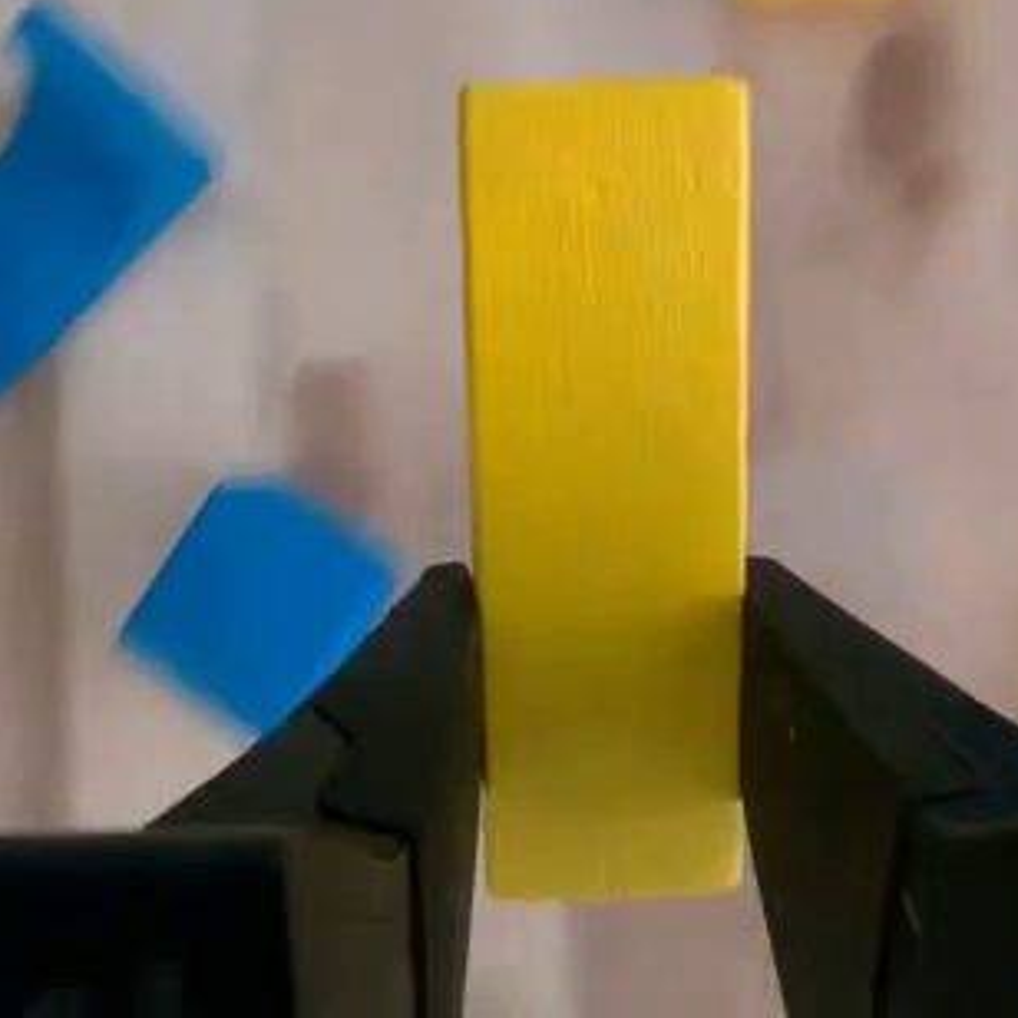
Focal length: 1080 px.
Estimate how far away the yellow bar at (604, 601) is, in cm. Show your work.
Physical size ≈ 7.0 cm
Opposite edges: (604, 84), (604, 897)
Apparent size = 897 - 84 = 813 px
Distance from the camera = focal length · physical size / apparent size = 1080 · 7.0 / 813 = 9.3 cm
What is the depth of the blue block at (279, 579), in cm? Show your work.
Physical size ≈ 3.4 cm
Opposite edges: (201, 696), (326, 509)
Apparent size = √((326 - 201)² + (696 - 509)²) = 225 px
Distance from the camera = focal length · physical size / apparent size = 1080 · 3.4 / 225 = 16.3 cm
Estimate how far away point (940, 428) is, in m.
0.18
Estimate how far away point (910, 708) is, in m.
0.07
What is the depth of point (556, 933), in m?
0.19
